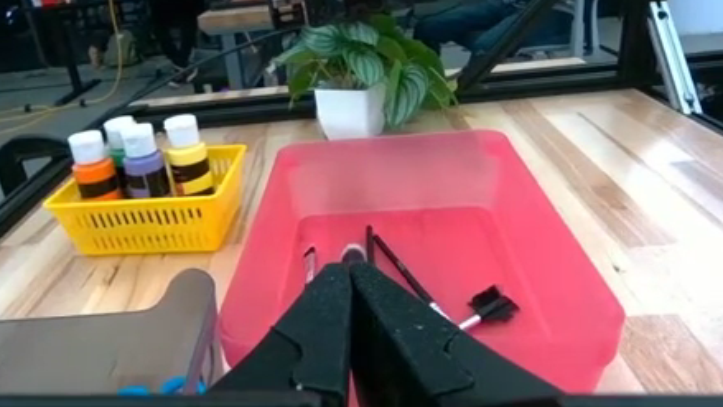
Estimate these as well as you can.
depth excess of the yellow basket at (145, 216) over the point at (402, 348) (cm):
35
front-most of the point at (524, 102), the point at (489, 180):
point at (489, 180)
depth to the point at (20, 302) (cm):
40
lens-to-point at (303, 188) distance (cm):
48
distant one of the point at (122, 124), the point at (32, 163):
point at (32, 163)
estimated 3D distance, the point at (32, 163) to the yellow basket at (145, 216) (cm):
34
